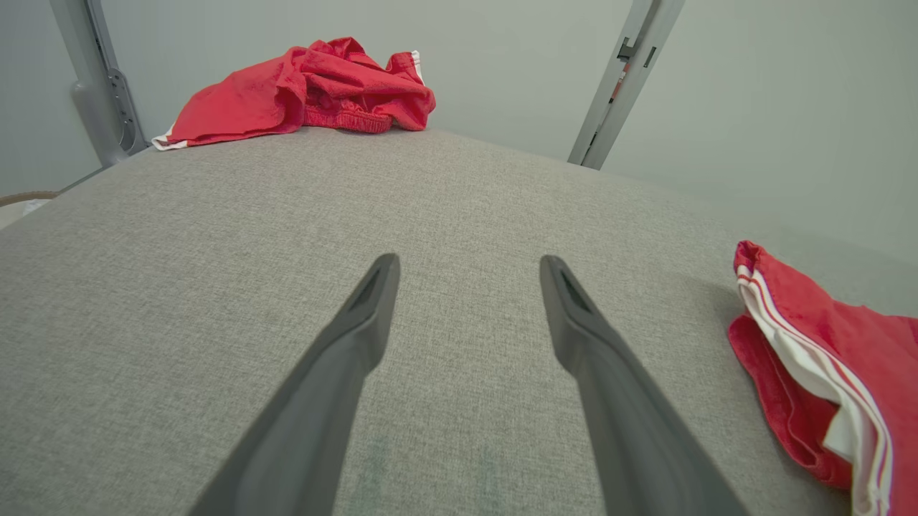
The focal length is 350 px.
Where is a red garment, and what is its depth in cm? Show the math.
Pixel: (323, 87)
Opposite edges: (288, 50), (294, 131)
Apparent span = √((294 − 288)² + (131 − 50)²) = 81 px
Real span ≈ 8.4 cm
Depth = focal length × real span / apparent span = 350 × 8.4 / 81 = 36.3 cm
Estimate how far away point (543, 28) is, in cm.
59.8
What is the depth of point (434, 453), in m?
0.154
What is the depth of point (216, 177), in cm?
26.8
